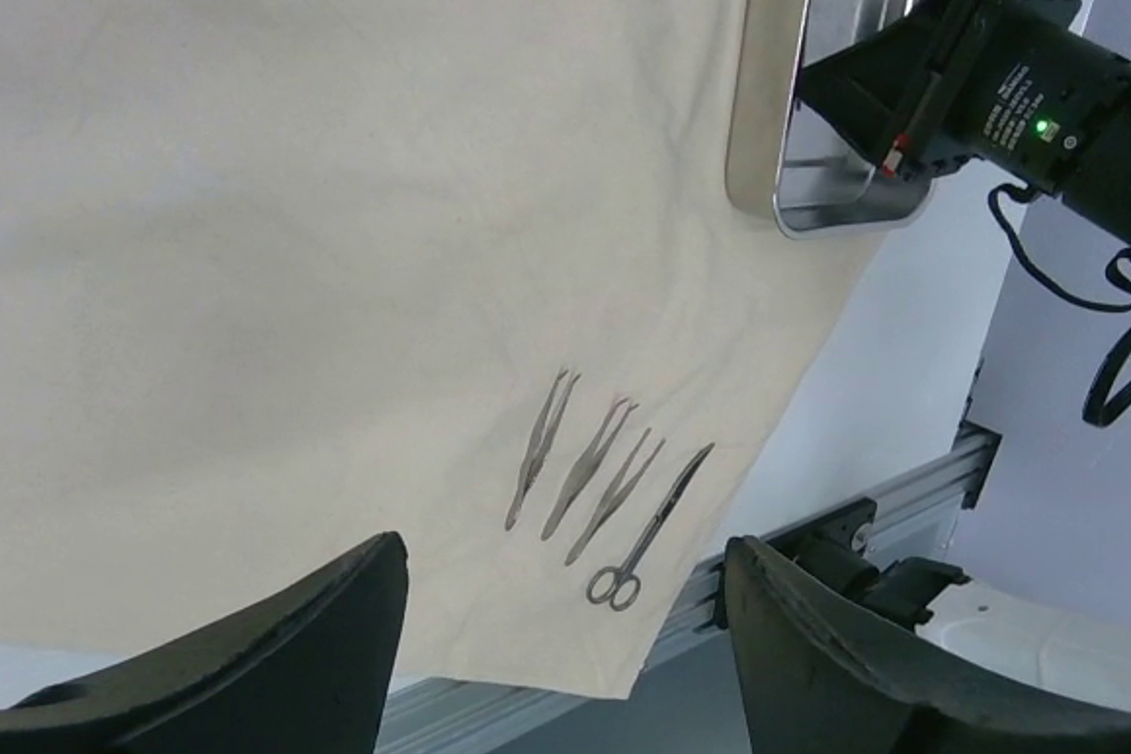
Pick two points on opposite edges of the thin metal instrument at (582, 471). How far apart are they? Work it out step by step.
Physical size ≈ 9.8 cm
Endpoints: (541, 536), (629, 400)
Apparent size = sqrt((629 - 541)^2 + (536 - 400)^2) = 162 px
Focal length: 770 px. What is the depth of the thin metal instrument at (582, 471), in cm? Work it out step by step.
Depth = focal length * physical size / apparent size = 770 * 9.8 / 162 = 46.6 cm
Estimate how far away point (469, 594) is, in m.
0.453
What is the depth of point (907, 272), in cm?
59.6
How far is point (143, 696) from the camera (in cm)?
7.1
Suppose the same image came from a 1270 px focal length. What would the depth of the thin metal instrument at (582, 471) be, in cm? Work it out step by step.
Depth = focal length * physical size / apparent size = 1270 * 9.8 / 162 = 76.8 cm
